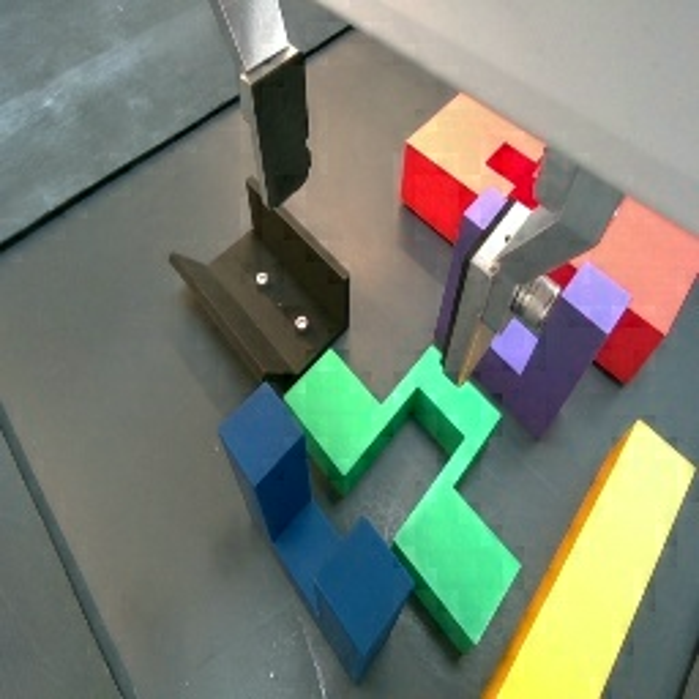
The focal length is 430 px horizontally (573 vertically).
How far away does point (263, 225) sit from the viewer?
37.1cm

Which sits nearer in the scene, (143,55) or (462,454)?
(462,454)

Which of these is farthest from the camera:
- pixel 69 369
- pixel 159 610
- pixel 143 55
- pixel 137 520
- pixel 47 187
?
pixel 143 55

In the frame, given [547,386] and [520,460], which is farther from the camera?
[520,460]

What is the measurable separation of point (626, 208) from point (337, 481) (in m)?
0.284

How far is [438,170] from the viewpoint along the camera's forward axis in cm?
36.7

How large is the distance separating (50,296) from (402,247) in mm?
313

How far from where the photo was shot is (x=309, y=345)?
33.9 centimetres

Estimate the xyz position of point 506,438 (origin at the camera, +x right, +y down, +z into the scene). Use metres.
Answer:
(0.121, 0.049, 0.312)

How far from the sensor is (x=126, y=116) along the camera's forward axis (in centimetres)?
43.7

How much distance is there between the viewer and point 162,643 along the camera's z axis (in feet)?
0.828

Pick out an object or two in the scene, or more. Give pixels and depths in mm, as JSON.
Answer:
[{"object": "green block", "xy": [460, 561], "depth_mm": 245}]

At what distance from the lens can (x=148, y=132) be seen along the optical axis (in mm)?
447

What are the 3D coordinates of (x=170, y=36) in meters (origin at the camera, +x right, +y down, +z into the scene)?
(-0.185, -0.253, 0.456)

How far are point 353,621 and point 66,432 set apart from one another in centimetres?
25.3

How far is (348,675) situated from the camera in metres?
0.244

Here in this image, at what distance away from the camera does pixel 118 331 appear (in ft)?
1.152

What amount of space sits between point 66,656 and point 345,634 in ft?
0.544
